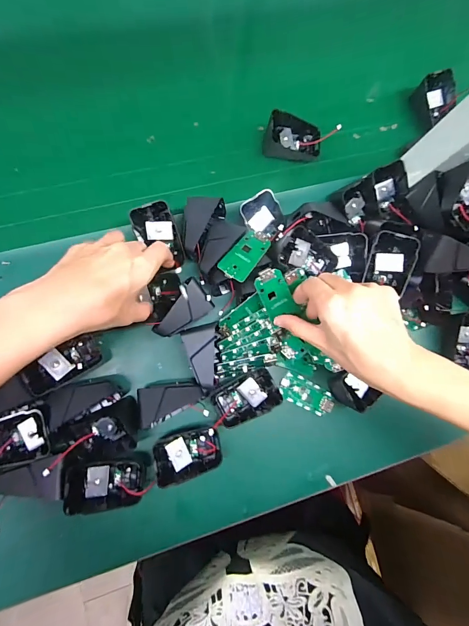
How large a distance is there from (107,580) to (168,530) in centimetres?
99.6

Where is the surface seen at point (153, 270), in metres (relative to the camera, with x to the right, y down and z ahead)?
(-0.071, -0.038, 0.283)

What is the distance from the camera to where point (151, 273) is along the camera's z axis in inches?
11.02

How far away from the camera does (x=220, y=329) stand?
1.140ft

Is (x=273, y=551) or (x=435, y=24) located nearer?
(x=273, y=551)

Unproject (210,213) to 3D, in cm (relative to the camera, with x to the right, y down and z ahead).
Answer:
(-2.5, -10.4, 33.8)

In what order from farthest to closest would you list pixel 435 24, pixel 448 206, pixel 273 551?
pixel 435 24 > pixel 448 206 > pixel 273 551

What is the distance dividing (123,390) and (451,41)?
2.722 feet

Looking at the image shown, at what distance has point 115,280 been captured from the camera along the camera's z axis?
24.8 centimetres

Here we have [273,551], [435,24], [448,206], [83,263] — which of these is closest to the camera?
[83,263]

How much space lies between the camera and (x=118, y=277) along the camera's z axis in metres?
0.25

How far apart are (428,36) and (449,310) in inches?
23.35

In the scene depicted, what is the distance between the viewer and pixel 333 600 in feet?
0.78

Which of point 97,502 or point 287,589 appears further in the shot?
point 97,502

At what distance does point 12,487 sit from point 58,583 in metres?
0.13

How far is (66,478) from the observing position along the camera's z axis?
0.30m

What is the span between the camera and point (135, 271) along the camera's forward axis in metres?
0.27

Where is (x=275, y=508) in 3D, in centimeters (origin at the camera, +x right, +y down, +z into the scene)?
(4.5, 21.5, 35.5)

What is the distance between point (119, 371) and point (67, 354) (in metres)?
0.06

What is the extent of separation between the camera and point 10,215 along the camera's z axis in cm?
56.8

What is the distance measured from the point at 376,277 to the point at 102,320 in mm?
286

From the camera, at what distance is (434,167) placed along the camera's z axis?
0.34 meters

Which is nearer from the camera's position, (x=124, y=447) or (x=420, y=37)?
(x=124, y=447)
